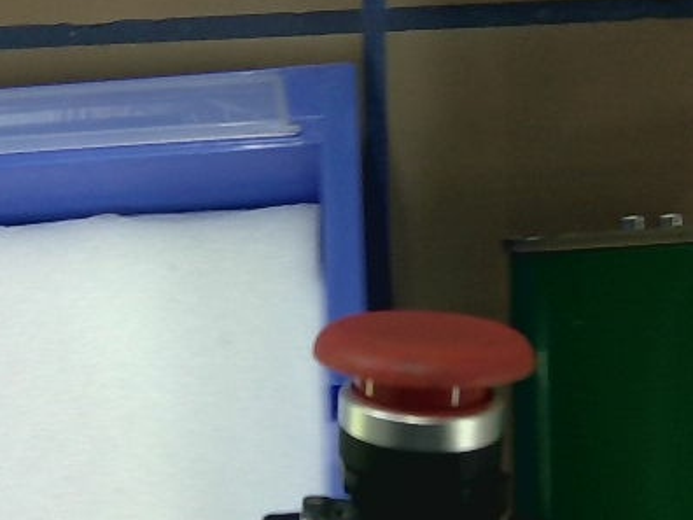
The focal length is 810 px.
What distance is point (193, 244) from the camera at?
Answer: 33.2 cm
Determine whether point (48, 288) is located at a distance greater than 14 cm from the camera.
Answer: Yes
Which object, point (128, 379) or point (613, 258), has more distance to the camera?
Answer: Point (128, 379)
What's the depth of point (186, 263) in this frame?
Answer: 33.3 cm
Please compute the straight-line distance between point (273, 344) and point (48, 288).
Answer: 9.5 cm
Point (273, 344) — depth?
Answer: 33.4 cm
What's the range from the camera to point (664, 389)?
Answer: 29.5 cm
